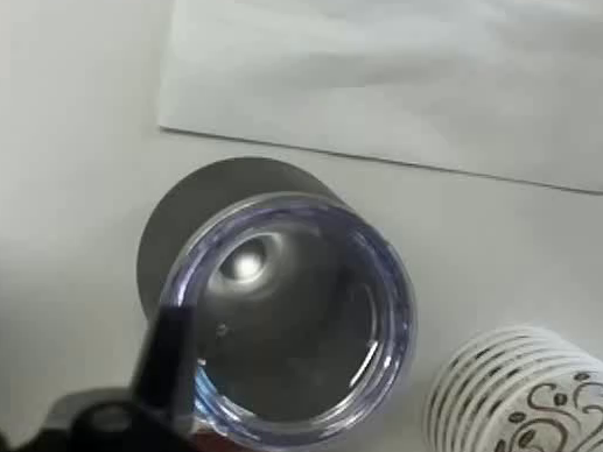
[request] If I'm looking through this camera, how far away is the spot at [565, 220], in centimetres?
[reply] It's about 40.7 centimeters away.
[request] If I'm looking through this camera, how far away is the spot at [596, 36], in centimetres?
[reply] It's about 39.1 centimeters away.
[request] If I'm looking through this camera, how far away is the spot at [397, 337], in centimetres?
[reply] It's about 25.7 centimeters away.
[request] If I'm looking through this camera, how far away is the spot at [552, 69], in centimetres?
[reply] It's about 38.9 centimeters away.
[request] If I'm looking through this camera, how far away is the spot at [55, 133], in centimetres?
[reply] It's about 35.2 centimeters away.
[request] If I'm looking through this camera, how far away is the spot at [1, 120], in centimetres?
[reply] It's about 34.7 centimeters away.
